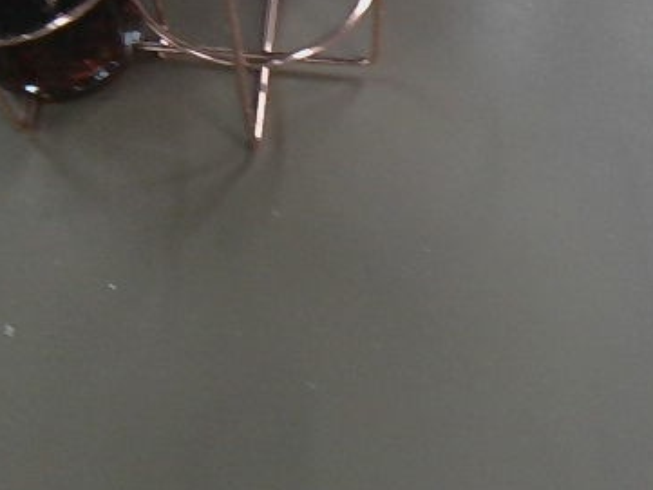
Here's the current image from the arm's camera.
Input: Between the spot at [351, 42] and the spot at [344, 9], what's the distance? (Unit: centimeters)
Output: Best guess: 1.7 cm.
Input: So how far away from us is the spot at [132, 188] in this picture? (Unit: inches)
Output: Close to 12.9 in.
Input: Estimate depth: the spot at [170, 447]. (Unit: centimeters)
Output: Somewhere near 29.0 cm.
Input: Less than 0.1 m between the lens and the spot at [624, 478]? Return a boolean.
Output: false
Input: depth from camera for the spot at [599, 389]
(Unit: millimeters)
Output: Its depth is about 295 mm.
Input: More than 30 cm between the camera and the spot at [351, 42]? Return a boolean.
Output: true
